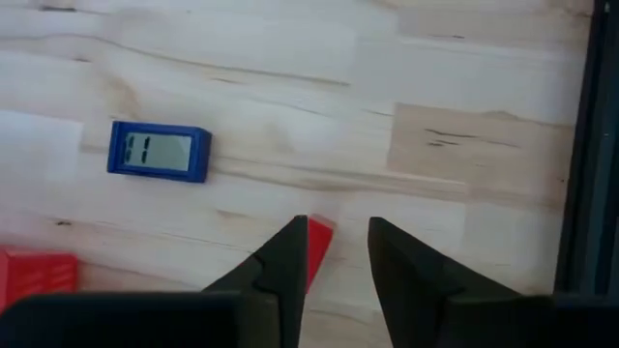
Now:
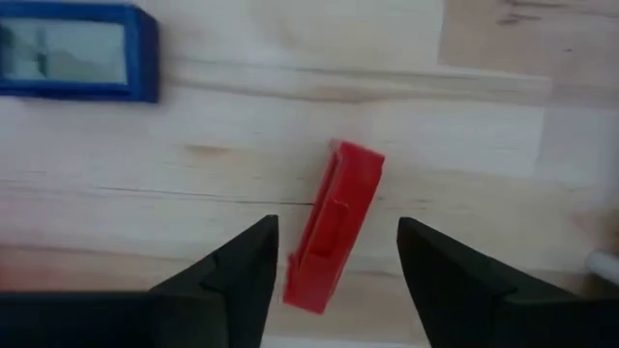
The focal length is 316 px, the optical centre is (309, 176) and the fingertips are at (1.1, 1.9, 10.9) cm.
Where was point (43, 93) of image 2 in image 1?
[141, 174]
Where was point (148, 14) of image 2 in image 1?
[207, 132]
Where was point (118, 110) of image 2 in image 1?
[180, 186]
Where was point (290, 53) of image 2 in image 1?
[288, 157]
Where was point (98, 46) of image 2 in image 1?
[176, 148]
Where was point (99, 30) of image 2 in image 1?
[179, 139]
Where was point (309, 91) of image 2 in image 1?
[298, 181]
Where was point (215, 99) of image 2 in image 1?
[238, 183]
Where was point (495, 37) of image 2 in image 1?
[427, 154]
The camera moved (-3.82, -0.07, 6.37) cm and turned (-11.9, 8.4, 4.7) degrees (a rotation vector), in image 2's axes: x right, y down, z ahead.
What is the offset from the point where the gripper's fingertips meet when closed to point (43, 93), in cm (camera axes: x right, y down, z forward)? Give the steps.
In image 1: (141, 174)
Lens distortion: small
Without the rotation = (141, 174) rotated by (11.9, -8.4, -4.7) degrees = (69, 121)
Shift in y = 121 - 93 = 28 px
Pixels from centre = 121 - 176 = -55 px
Depth = (focal length * move down - pixels from centre * move ahead) / shift = (316 * (-0.07) - (-55) * 6.37) / 28 = (-22.12 - (-350.35)) / 28 = 328.23 / 28 = 11.7 cm
Right of the camera ≈ -10.0 cm
Down from the camera ≈ -3.1 cm
Offset = (right, down, depth) - fingertips = (-10.0, -3.1, 11.7) - (1.1, 1.9, 10.9) = (-11.1, -5.0, 0.8) cm
Between the fingers? no
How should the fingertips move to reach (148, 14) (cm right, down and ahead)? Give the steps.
In image 1: (207, 132)
Lens distortion: small
Without the rotation = (207, 132) rotated by (11.9, -8.4, -4.7) degrees = (139, 69)
Shift in y = 69 - 14 = 55 px
Pixels from centre = 69 - 176 = -107 px
Depth = (focal length * move down - pixels from centre * move ahead) / shift = (316 * (-0.07) - (-107) * 6.37) / 55 = (-22.12 - (-681.59)) / 55 = 659.47 / 55 = 12.0 cm
Right of the camera = (x - centre x) * depth / focal length = (148 - 309) * 12.0 / 316 = -6.1 cm
Down from the camera = (y - centre y) * depth / focal length = (14 - 176) * 12.0 / 316 = -6.2 cm
Offset = (right, down, depth) - fingertips = (-6.1, -6.2, 12.0) - (1.1, 1.9, 10.9) = (-7.2, -8.1, 1.1) cm
Between the fingers? no
